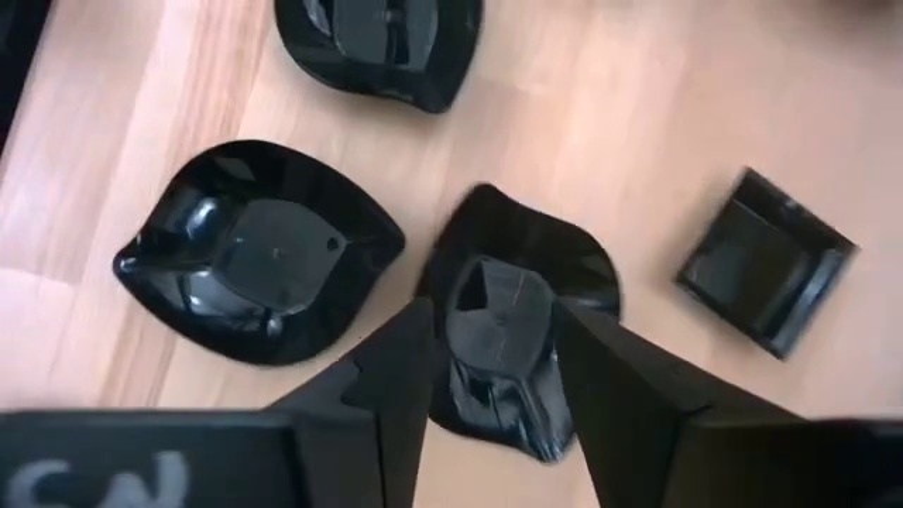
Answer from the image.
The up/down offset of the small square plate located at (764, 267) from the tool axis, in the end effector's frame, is 0.023 m down.
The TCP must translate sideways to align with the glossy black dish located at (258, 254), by 0.094 m left.
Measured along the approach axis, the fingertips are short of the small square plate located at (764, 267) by 0.097 m.
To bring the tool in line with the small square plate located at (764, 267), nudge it right.
